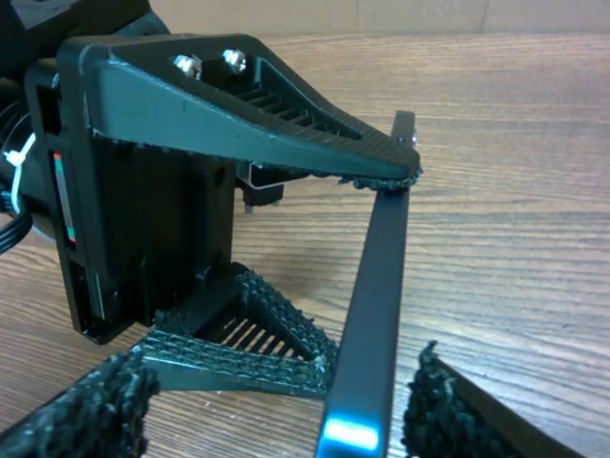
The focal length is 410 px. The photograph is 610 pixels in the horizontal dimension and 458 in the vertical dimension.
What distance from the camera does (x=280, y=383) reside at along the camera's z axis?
136 millimetres

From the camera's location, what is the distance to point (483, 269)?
31.3cm

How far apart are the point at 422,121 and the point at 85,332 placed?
363 mm

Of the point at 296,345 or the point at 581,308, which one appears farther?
the point at 581,308

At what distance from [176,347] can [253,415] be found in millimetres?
152

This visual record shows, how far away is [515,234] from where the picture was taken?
1.072ft

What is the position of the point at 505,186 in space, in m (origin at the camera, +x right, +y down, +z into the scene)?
(0.168, -0.036, 0.355)

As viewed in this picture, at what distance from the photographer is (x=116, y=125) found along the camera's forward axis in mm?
98

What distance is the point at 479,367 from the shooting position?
0.893 feet

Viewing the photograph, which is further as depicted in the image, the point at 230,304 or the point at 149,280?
the point at 230,304

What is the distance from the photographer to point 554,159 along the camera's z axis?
36.6cm

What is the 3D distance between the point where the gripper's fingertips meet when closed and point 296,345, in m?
0.06

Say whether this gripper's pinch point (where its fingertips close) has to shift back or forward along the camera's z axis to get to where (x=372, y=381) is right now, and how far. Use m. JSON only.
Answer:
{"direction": "back", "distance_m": 0.043}

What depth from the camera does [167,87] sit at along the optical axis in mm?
92

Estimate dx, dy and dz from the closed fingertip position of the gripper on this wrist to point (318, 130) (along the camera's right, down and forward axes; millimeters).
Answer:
(9, -61, 18)

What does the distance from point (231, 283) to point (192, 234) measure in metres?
0.03

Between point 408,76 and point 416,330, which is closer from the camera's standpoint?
point 416,330

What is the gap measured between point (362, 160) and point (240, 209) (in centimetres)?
29.1

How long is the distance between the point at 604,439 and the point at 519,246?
13.3 cm

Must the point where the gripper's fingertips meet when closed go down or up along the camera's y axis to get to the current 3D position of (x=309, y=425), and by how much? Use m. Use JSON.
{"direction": "down", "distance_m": 0.091}

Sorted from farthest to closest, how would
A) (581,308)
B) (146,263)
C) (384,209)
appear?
(581,308) → (146,263) → (384,209)

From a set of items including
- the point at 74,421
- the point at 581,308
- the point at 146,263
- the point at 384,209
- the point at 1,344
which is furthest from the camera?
the point at 1,344

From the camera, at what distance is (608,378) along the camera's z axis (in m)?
0.26

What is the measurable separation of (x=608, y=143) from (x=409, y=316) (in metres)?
0.24

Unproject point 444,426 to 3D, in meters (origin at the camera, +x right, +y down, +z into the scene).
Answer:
(0.027, 0.038, 0.081)

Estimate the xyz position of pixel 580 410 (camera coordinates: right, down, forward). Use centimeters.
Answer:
(16.2, 10.7, 25.2)

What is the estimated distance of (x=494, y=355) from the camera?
0.28m
